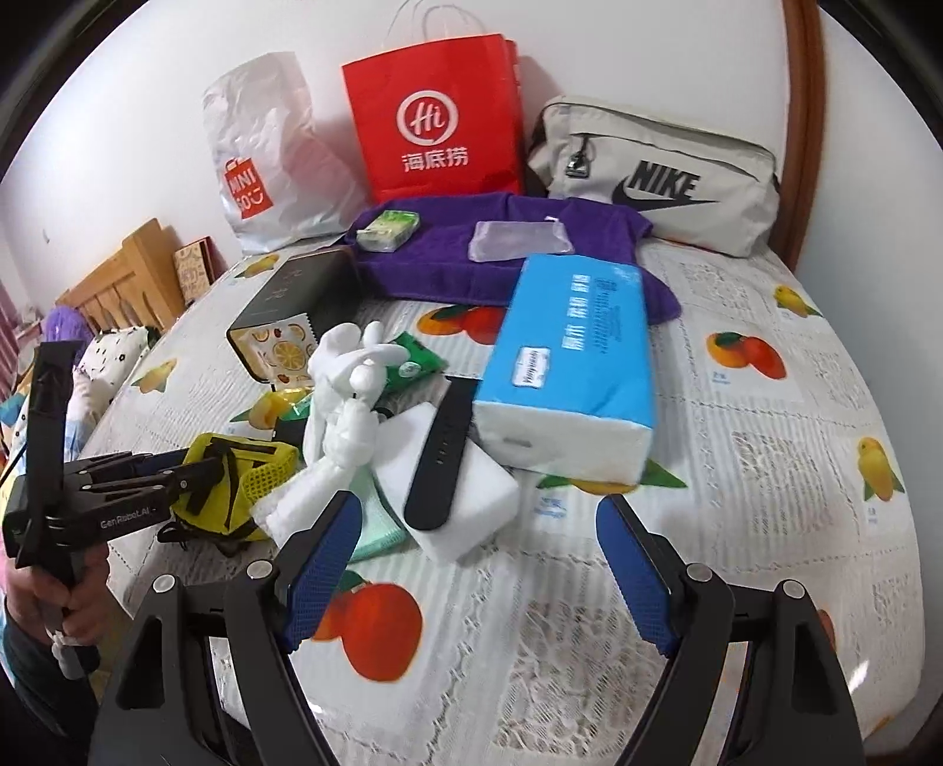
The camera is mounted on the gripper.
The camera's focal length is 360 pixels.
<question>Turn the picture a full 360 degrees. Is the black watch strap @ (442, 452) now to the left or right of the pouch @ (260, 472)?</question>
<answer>right</answer>
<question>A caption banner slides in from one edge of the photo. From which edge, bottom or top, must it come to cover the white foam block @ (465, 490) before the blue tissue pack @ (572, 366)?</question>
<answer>bottom</answer>
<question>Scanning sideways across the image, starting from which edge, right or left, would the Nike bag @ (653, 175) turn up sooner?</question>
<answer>right</answer>
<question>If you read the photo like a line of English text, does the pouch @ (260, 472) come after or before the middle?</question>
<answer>before</answer>
